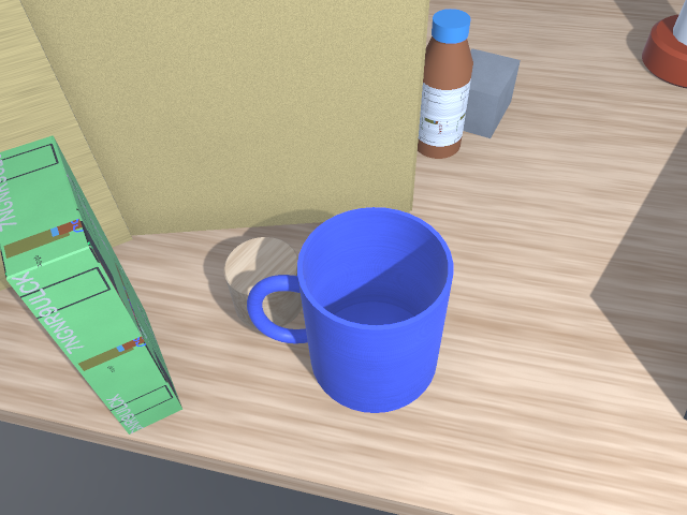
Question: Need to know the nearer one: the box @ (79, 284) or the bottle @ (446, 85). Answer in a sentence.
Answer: The box is in front.

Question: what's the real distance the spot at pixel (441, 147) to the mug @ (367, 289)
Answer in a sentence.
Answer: It's about 180 mm.

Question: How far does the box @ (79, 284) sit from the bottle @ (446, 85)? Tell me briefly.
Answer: About 337 mm, straight-line.

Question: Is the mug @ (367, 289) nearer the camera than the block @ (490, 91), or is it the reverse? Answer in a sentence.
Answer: The mug is the nearer one.

